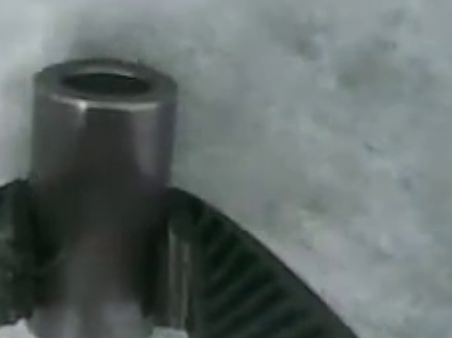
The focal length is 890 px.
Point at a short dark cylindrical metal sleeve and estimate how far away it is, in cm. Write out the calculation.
Location: (104, 120)
Opposite edges: (33, 202), (166, 209)
Size in the image = sqrt((166 - 33)**2 + (209 - 202)**2) = 133 px
Physical size ~ 1.7 cm
Depth = focal length * physical size / size in the image = 890 * 1.7 / 133 = 11.4 cm
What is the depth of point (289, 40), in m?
0.121
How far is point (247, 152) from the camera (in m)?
0.126
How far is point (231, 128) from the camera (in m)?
0.125
